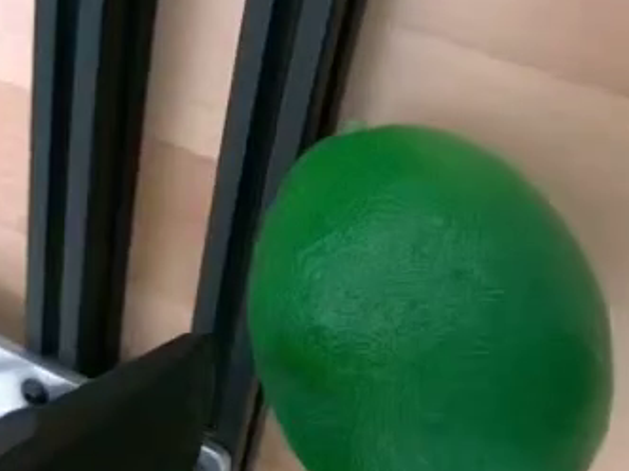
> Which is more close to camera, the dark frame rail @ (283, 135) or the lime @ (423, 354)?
the lime
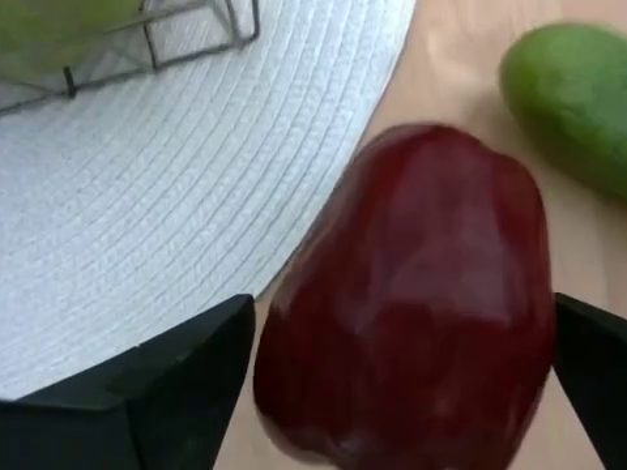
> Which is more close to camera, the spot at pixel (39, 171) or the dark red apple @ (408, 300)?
the dark red apple @ (408, 300)
